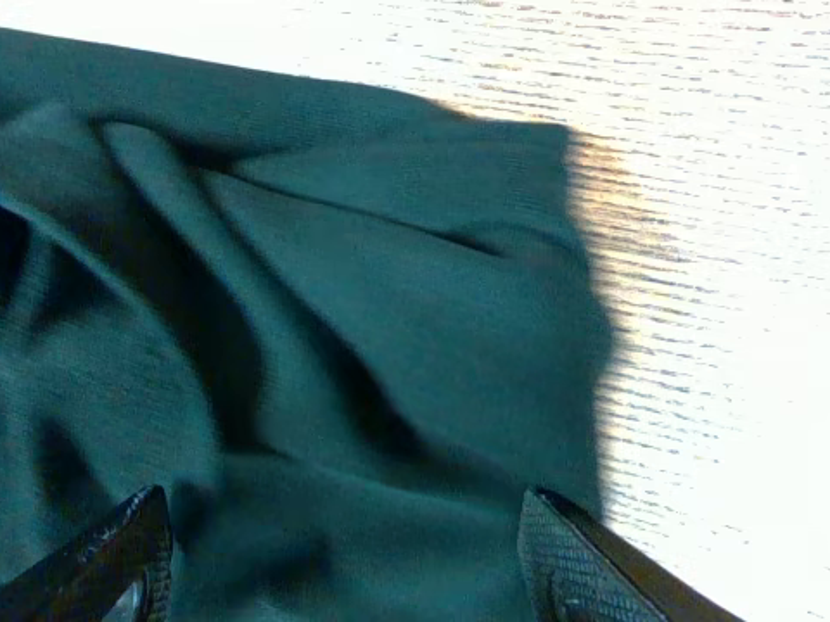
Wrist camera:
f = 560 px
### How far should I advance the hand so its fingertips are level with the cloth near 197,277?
54 mm.

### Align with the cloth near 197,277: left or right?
Left.

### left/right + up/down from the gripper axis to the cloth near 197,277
Left: 39 mm, up: 22 mm.

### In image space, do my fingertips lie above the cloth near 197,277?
No.

